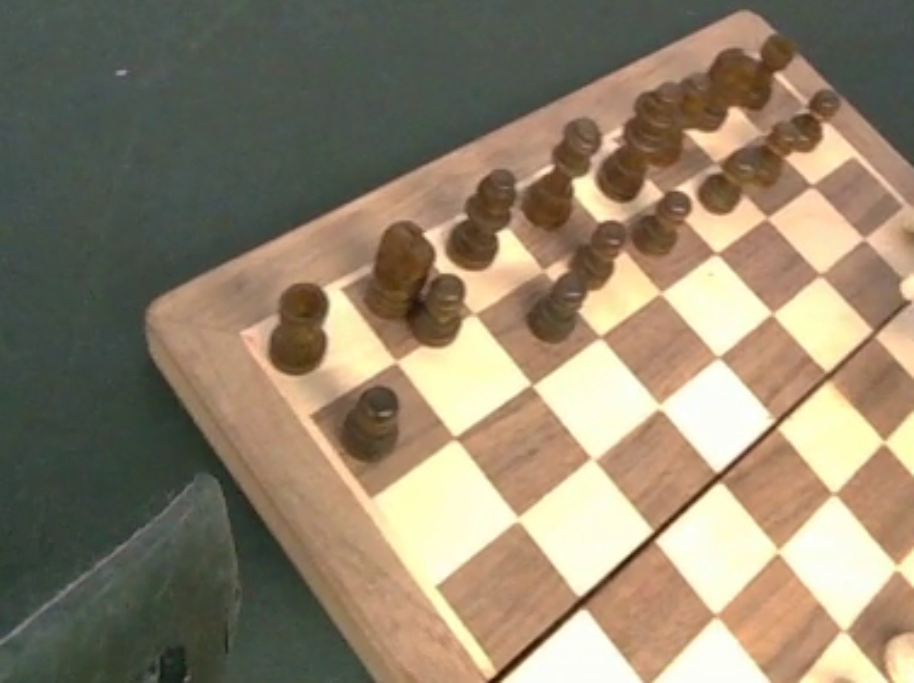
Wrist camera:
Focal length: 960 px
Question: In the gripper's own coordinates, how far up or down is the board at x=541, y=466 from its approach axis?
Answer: 4.7 inches down

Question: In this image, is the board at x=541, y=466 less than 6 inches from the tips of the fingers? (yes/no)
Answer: no

